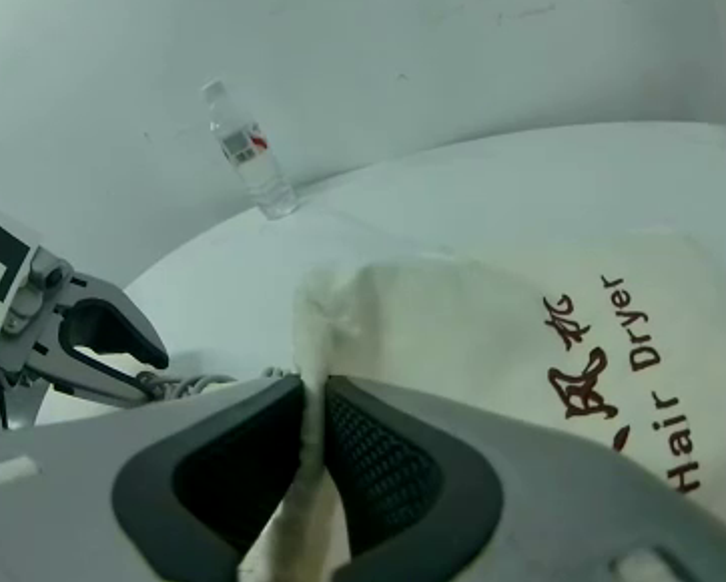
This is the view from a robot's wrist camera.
Prompt: is pixel x=93, y=117 behind pixel x=223, y=318 depth-wise
Response: Yes.

Prompt: the depth at pixel x=514, y=33 (millimetres)?
Response: That's 302 mm.

Prompt: Camera distance of pixel x=263, y=338 (millimetres)?
Response: The depth is 289 mm.

Prompt: Say whether pixel x=77, y=177 is located less than 290 mm from the camera that shot this.
Response: No.

Prompt: I'd like the distance from the camera to pixel x=127, y=179. Report lengths in millimetres.
Response: The depth is 545 mm.

Prompt: What distance separates pixel x=446, y=418 from the camera (millimetres)?
Response: Maybe 85 mm.

Prompt: How far is pixel x=127, y=179 to pixel x=263, y=338 (millimetres)?
Response: The distance is about 595 mm.

